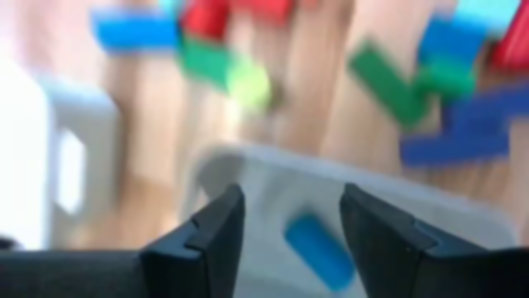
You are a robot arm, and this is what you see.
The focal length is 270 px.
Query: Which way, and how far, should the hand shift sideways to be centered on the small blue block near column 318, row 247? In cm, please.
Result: Right by 3.2cm.
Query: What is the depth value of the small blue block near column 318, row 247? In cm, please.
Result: 22.1cm.
